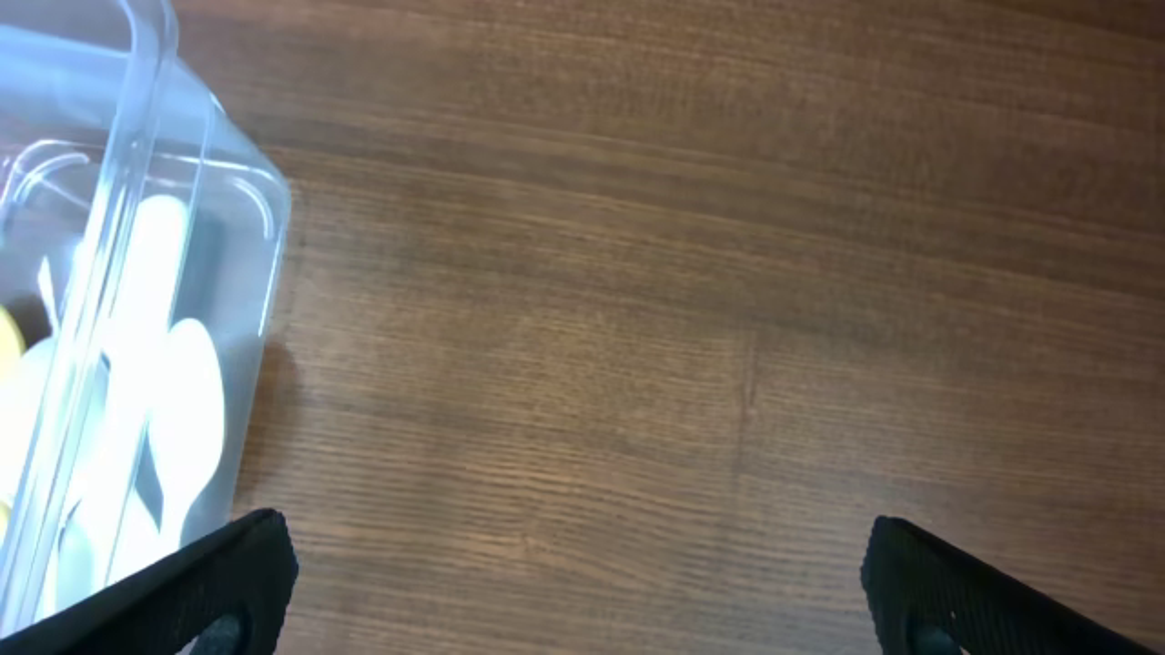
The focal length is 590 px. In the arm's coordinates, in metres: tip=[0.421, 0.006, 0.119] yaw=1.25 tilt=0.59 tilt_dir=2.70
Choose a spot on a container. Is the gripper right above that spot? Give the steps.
Container: pixel (86, 257)
Going straight down, the gripper lands at: (550, 472)
Error right in the picture ≈ -0.106 m
Error up in the picture ≈ 0.053 m
Picture right, in the arm's axes = (cos(yaw), sin(yaw)) = (cos(1.25), sin(1.25)) = (0.315, 0.949)
Picture up, in the arm's axes = (-sin(yaw), cos(yaw)) = (-0.949, 0.315)
Move = error right × picture right + error up × picture up = -0.106 × (0.315, 0.949) + 0.053 × (-0.949, 0.315) = (-0.084, -0.084) m
Goal = tip + move = (0.421, 0.006) + (-0.084, -0.084) = (0.337, -0.078) m
Distance to move = √((-0.084)² + (-0.084)²) = 0.119 m
Lined up (within 0.02 m)? 0.119 ≥ 0.02, so no
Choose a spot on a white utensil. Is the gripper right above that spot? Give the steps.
White utensil: pixel (188, 419)
Going straight down, the gripper lands at: (550, 472)
Error right in the picture ≈ -0.124 m
Error up in the picture ≈ 0.018 m
Picture right, in the arm's axes = (cos(yaw), sin(yaw)) = (cos(1.25), sin(1.25)) = (0.315, 0.949)
Picture up, in the arm's axes = (-sin(yaw), cos(yaw)) = (-0.949, 0.315)
Move = error right × picture right + error up × picture up = -0.124 × (0.315, 0.949) + 0.018 × (-0.949, 0.315) = (-0.056, -0.112) m
Goal = tip + move = (0.421, 0.006) + (-0.056, -0.112) = (0.365, -0.106) m
Distance to move = √((-0.056)² + (-0.112)²) = 0.125 m
Lined up (within 0.02 m)? 0.125 ≥ 0.02, so no
